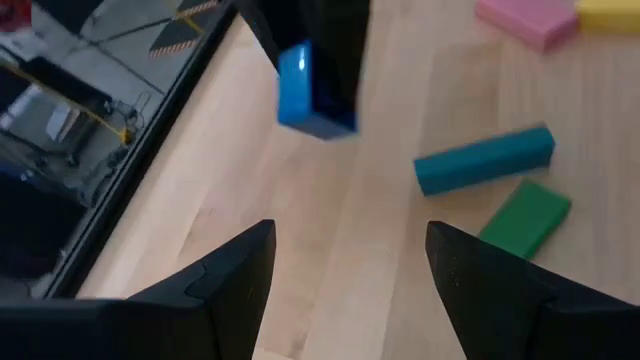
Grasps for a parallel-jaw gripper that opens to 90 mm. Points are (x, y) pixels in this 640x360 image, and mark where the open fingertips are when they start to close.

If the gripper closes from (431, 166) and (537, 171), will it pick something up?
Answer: No

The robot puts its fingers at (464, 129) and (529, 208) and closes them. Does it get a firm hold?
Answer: Yes

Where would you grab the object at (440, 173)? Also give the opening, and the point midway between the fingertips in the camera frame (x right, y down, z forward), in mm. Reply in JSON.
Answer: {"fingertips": [[478, 130], [482, 212]], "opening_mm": 58, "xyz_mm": [95, -9, 194]}

